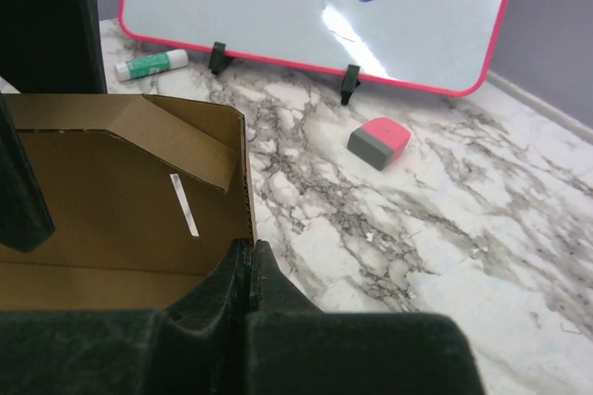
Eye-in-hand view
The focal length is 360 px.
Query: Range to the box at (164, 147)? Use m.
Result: Around 0.115 metres.
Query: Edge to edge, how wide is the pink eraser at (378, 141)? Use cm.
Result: Best guess: 4.6 centimetres.
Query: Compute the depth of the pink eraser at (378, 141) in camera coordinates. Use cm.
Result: The depth is 33.5 centimetres.
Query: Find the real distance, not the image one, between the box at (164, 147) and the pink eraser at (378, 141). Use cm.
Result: approx 26.1 centimetres
